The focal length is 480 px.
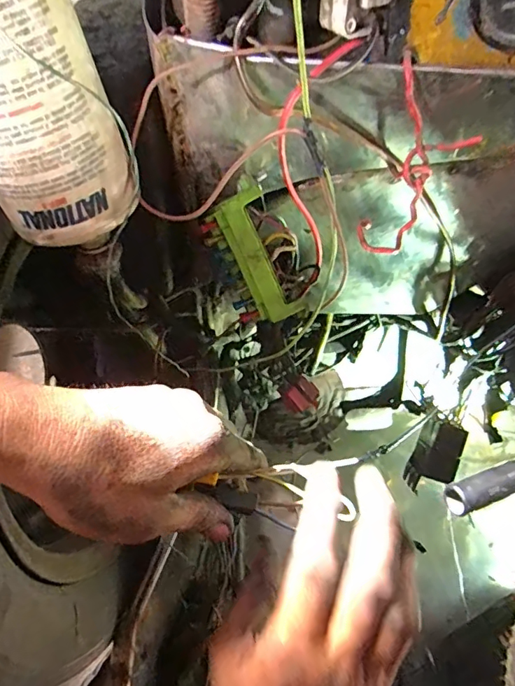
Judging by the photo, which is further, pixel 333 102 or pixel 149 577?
pixel 149 577

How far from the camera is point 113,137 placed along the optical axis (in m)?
0.297

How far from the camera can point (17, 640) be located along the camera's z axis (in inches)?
14.86

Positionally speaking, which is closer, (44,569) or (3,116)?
(3,116)

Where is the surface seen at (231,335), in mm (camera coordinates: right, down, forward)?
(-29, -5, 560)

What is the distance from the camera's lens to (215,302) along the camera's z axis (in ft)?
1.671

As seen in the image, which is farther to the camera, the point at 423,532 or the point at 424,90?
the point at 423,532

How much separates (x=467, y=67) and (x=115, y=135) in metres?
0.199

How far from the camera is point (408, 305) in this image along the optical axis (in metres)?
0.515

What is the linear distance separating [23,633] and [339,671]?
30.4 centimetres

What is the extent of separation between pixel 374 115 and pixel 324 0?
76 mm

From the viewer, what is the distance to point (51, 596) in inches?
17.33

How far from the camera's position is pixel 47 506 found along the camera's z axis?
20.2cm

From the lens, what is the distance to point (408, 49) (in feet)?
0.899

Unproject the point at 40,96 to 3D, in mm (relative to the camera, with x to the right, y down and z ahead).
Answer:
(-107, -120, 256)

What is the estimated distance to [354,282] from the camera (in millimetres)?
480

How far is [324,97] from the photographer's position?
301 mm

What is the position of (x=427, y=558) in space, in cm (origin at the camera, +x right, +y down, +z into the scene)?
(26.9, 34.3, 72.8)

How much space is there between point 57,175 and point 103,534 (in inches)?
7.67

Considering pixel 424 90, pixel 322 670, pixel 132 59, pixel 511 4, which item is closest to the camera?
pixel 322 670

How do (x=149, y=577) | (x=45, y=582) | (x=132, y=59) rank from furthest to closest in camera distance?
(x=149, y=577), (x=45, y=582), (x=132, y=59)

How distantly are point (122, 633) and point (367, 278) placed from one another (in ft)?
1.612

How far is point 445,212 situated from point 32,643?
1.638 ft
